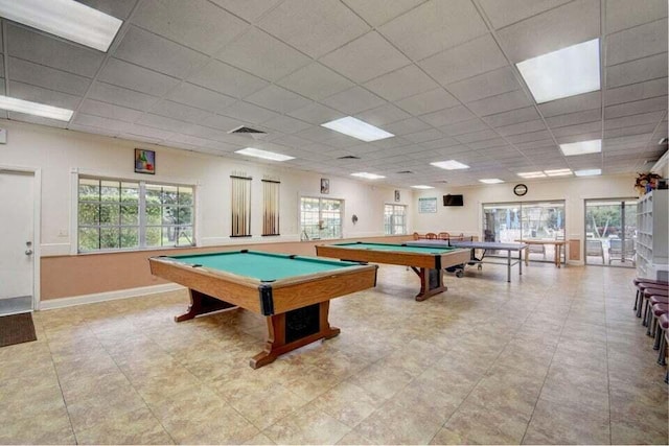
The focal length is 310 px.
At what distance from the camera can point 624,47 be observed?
2.36 meters

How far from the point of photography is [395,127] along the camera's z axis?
4.41 m

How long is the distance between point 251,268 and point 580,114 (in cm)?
437

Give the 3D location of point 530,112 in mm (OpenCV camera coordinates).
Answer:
(2401, -1357, 3768)

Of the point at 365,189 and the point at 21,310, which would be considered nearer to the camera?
the point at 21,310

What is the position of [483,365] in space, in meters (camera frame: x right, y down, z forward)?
(1.29, 1.23, 2.67)

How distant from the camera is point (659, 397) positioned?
7.11 feet

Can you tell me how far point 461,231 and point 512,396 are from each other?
951 cm

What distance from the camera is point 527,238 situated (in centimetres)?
998

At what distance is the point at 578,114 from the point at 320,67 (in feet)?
10.9

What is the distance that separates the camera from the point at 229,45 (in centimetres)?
239

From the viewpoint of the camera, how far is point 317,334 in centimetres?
319

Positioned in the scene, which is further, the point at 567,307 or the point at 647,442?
the point at 567,307

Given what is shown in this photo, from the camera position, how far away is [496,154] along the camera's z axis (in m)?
5.98

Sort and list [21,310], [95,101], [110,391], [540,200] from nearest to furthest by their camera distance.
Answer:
[110,391]
[95,101]
[21,310]
[540,200]

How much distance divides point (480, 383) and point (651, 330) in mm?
2515

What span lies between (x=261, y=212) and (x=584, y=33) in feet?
19.8

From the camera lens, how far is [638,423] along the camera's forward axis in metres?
1.90

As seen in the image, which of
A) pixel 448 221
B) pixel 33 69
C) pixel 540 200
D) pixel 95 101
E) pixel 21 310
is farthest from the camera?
pixel 448 221

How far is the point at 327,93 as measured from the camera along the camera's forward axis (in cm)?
327

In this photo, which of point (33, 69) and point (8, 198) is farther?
point (8, 198)

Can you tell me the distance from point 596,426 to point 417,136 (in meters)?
3.95

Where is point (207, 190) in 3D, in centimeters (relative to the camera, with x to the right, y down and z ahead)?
(-252, -64, 611)
